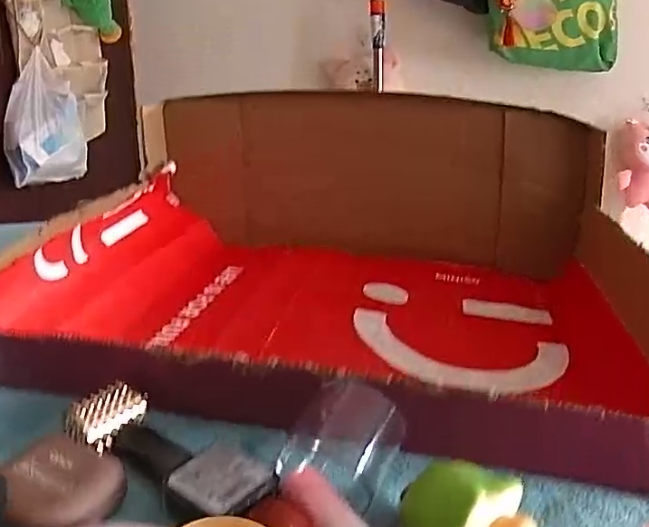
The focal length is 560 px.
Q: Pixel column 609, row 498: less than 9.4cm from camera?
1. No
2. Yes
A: 1.
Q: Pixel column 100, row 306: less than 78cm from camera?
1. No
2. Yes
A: 2.
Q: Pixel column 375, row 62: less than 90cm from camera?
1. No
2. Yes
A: 1.
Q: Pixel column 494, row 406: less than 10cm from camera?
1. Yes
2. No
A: 2.
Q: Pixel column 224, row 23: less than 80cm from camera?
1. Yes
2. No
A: 2.
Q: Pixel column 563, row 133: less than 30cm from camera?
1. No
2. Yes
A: 1.
